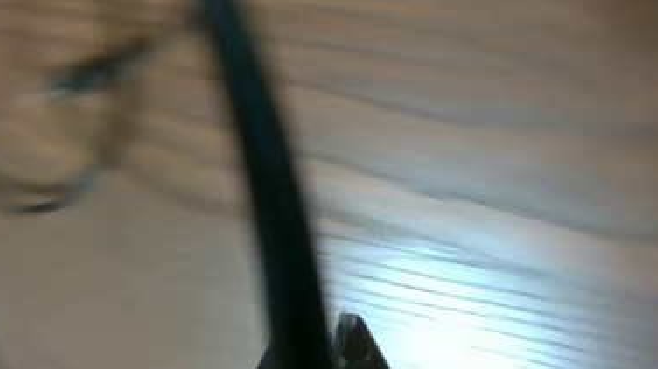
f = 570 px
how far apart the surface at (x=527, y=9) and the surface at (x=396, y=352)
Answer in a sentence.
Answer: Going straight from the surface at (x=527, y=9) to the surface at (x=396, y=352) covers 4.9 in.
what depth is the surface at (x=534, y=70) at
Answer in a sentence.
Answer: The distance between the lens and the surface at (x=534, y=70) is 6.3 in.
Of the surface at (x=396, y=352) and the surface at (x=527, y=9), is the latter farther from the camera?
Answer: no
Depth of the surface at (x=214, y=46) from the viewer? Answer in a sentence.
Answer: The camera is separated from the surface at (x=214, y=46) by 8.1 in.
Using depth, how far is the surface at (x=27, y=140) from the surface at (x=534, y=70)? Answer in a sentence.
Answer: The surface at (x=534, y=70) lies at a distance from the surface at (x=27, y=140) of about 9.0 in.
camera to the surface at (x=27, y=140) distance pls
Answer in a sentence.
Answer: The camera's distance to the surface at (x=27, y=140) comes out to 10.5 in.
